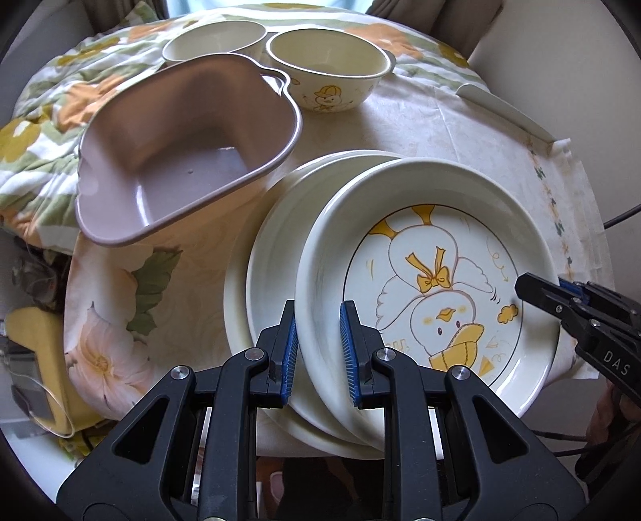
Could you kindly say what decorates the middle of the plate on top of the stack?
It has a yellow and brown cartoon drawing of a duck-like bird and a figure wearing a bow, inside a thin circle.
Need depth of the pink bowl near (188, 148) from the camera. In centimetres, please.
17.3 cm or so.
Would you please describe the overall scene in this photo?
A cloth-covered table holds several dishes, including stacked plates, two light-coloured bowls and a pinkish square one. A black gripper with blue pads on its fingers reaches in from the bottom, and part of another black device is visible on the right.
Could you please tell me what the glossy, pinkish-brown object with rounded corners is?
It is an empty bowl or basin with a roughly square shape.
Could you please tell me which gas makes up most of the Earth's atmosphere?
Nitrogen makes up most of the Earth's atmosphere.
What's the range from the camera to the point at (434, 265) (centimetres)?
The point at (434, 265) sits about 13.9 cm away.
